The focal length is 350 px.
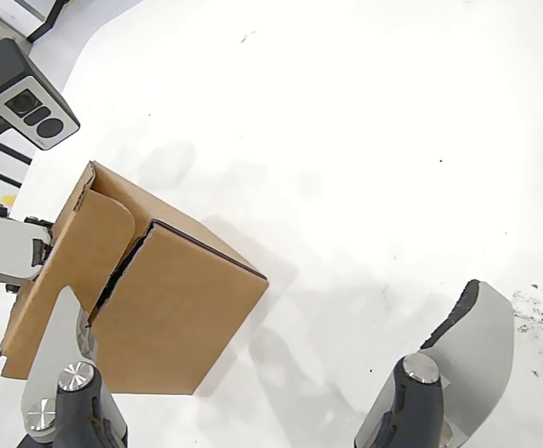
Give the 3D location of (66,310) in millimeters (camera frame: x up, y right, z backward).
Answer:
(-27, -66, -103)

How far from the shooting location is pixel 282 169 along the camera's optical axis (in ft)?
0.693

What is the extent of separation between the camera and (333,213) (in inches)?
7.08

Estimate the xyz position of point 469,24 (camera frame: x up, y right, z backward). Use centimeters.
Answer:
(9.9, 9.7, -17.8)

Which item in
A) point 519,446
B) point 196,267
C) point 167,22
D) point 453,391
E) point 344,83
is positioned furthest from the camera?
point 167,22

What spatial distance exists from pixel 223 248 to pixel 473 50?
0.158 m

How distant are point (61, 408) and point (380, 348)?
0.116 m

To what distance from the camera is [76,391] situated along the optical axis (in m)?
0.074

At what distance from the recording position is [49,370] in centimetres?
8.2

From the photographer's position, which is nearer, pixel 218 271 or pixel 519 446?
pixel 519 446

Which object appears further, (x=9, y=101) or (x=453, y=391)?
(x=9, y=101)

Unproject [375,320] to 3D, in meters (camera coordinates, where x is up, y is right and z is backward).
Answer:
(-0.042, 0.043, -0.146)

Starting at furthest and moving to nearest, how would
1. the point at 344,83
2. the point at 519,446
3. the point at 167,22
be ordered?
the point at 167,22 → the point at 344,83 → the point at 519,446

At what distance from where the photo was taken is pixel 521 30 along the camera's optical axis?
0.527 feet

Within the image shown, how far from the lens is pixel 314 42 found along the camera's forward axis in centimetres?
23.9

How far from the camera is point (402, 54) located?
19.4 centimetres

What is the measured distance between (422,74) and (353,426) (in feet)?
0.563

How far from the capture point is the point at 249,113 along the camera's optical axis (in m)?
0.249

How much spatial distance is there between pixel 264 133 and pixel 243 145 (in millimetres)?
17

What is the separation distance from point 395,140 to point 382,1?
102 mm

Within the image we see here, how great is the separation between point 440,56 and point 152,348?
20.2 cm

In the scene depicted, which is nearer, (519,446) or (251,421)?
(519,446)

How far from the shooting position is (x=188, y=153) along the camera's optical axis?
27.3 centimetres
